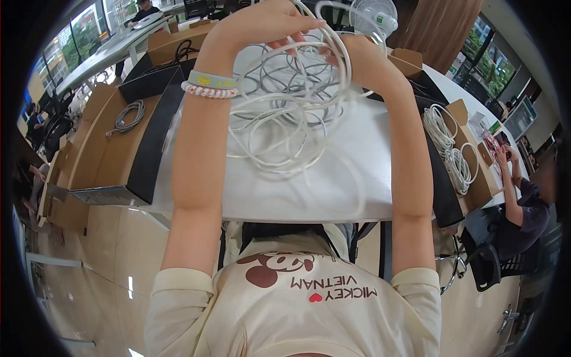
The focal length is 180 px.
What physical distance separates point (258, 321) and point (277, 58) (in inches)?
26.11

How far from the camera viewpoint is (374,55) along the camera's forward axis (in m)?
0.158

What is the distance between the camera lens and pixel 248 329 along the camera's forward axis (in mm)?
144

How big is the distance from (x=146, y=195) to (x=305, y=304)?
0.300m

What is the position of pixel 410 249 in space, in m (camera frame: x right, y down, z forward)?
(0.178, 0.100, 0.212)

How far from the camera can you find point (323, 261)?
0.257 meters

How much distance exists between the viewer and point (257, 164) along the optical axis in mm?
306

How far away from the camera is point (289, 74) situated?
45.0 cm

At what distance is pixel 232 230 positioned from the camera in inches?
17.57

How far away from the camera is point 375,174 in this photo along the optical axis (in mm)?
332

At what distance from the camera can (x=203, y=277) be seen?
176 millimetres

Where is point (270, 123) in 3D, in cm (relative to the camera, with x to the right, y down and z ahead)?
(-4.0, -11.6, 35.8)

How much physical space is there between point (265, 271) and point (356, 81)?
0.884ft

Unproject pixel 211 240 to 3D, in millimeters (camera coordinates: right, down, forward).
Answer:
(-102, 79, 216)

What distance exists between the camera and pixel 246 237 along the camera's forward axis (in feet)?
1.227

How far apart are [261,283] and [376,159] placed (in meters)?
0.314
